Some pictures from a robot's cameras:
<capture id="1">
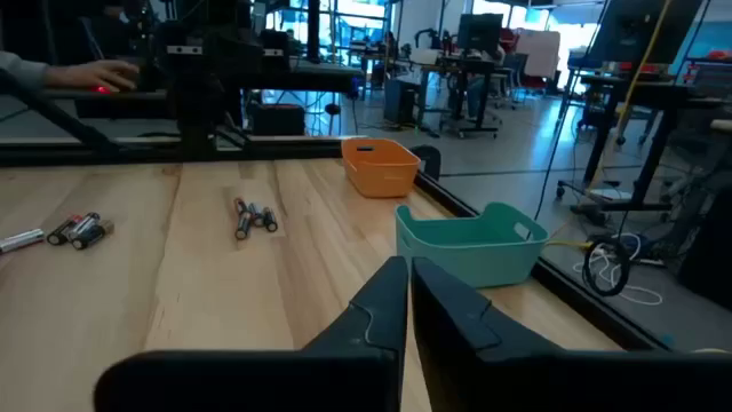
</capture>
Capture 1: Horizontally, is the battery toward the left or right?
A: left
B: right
A

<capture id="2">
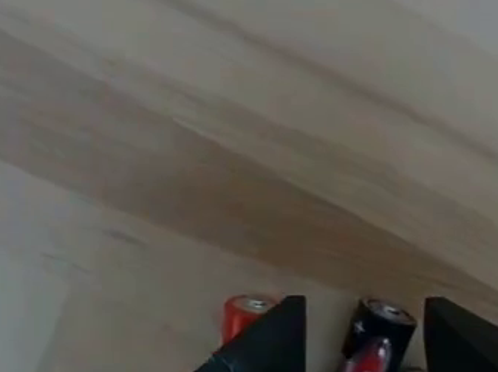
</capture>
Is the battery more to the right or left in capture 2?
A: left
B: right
B

